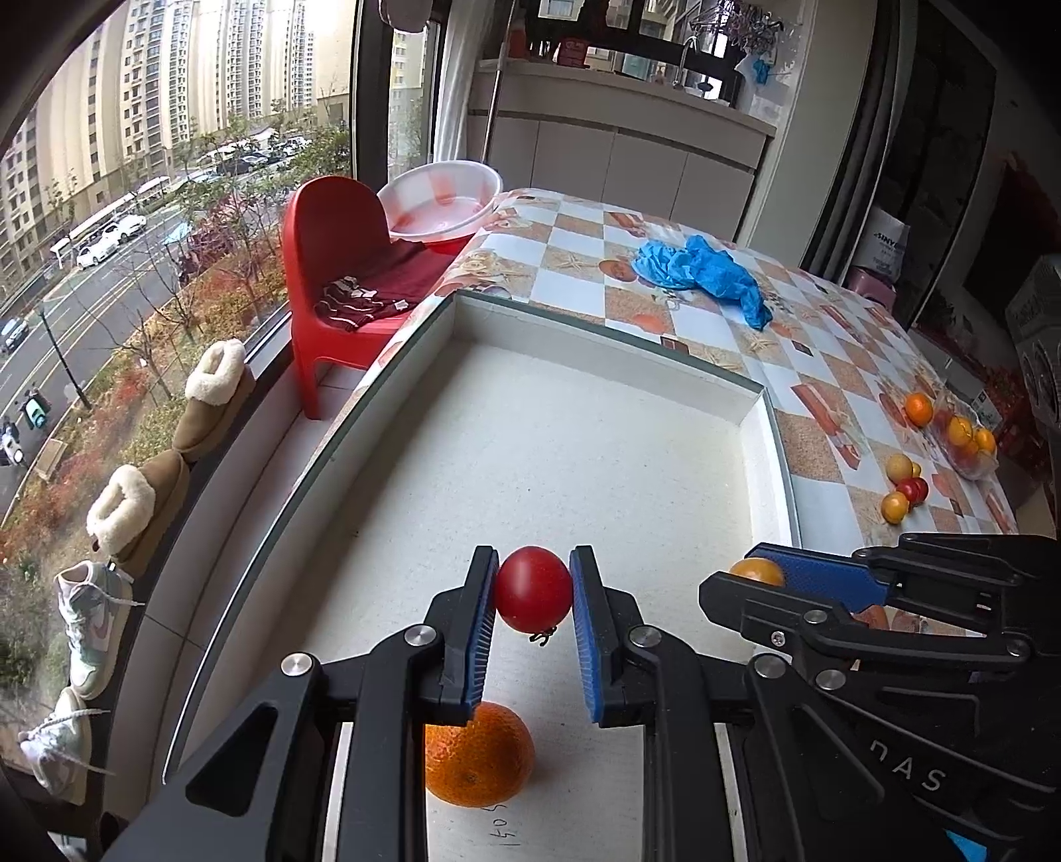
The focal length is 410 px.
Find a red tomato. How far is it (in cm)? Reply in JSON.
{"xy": [532, 591], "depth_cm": 10.4}
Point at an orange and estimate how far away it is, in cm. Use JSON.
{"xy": [477, 764], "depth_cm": 8.8}
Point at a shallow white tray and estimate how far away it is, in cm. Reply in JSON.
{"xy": [514, 426], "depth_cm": 21.8}
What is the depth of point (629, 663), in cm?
7.6
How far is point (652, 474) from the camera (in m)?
0.212
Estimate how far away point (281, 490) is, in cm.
77.3
